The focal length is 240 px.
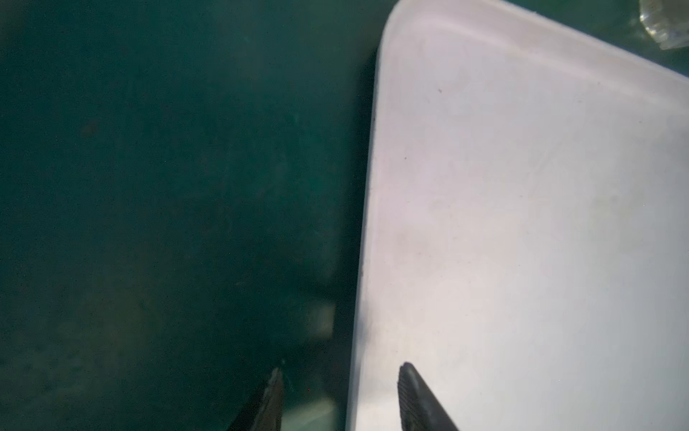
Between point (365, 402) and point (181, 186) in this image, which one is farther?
point (365, 402)

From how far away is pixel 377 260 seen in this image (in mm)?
113

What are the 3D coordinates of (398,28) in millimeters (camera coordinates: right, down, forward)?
(26, -88, 109)

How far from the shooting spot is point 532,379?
0.466 feet

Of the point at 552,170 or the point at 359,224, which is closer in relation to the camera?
the point at 359,224

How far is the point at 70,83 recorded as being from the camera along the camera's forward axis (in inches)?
3.29

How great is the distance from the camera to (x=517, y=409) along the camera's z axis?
0.460 feet

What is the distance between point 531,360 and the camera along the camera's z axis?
0.141 m

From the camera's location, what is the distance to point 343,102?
0.352 feet

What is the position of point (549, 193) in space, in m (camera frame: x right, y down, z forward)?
(0.121, -0.023, 0.139)

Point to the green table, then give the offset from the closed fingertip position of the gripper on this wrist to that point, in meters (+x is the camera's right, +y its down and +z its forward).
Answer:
(149, 187), offset (-0.071, -0.068, -0.003)

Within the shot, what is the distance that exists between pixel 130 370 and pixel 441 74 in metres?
0.179

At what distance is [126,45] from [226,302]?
9.6cm

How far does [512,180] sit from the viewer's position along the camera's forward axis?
13.2 centimetres

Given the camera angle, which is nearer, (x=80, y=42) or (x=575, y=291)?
(x=80, y=42)

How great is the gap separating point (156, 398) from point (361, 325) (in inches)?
3.41

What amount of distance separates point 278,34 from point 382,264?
0.102 m

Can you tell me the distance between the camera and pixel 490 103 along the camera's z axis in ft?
0.412
